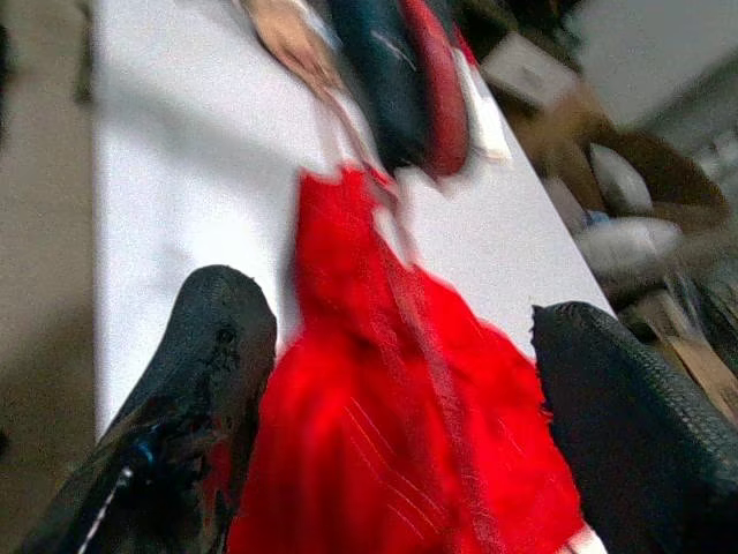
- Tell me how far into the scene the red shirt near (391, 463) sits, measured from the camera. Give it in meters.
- 0.246 meters
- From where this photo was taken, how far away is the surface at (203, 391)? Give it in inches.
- 2.5 inches
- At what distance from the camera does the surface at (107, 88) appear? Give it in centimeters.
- 37.6 centimeters
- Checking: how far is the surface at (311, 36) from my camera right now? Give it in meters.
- 0.535 meters
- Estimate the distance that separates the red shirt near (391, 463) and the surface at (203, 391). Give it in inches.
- 8.0 inches
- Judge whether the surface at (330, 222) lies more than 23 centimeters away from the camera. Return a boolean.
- true
